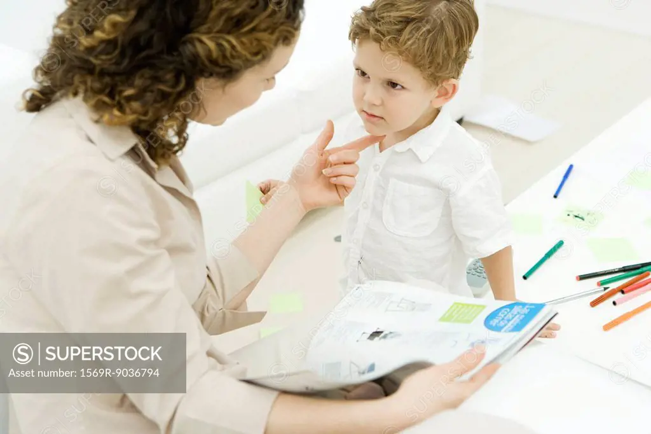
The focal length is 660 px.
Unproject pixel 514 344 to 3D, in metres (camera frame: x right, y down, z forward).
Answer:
(0.24, 0.16, 0.83)

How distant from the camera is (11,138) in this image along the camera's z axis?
5.51ft

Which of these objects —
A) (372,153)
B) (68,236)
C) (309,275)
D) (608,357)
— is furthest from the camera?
(309,275)

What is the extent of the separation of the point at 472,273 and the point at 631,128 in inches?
22.1

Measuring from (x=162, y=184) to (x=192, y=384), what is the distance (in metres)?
0.27

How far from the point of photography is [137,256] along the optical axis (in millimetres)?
790

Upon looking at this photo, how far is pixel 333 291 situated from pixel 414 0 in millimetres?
1138

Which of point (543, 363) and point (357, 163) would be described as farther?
point (357, 163)

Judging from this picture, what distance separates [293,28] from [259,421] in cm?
50

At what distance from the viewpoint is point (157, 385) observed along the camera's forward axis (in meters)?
0.83

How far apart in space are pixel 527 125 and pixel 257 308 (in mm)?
1497

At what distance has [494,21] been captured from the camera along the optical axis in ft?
12.5

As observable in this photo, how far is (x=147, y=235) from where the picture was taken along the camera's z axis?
2.66 ft

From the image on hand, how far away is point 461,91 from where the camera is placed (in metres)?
2.75

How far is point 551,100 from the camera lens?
302 centimetres

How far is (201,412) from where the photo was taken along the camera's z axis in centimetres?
83

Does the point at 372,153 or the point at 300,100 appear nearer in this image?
the point at 372,153

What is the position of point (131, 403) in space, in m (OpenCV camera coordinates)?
(-0.26, 0.25, 0.90)

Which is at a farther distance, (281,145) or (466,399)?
(281,145)

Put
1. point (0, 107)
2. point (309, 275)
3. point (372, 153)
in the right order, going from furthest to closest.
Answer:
point (309, 275) → point (0, 107) → point (372, 153)

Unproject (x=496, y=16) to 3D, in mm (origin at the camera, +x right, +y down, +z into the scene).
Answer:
(1000, -1175, 3893)

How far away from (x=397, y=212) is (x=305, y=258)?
1.00 metres

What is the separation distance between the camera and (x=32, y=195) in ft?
2.49
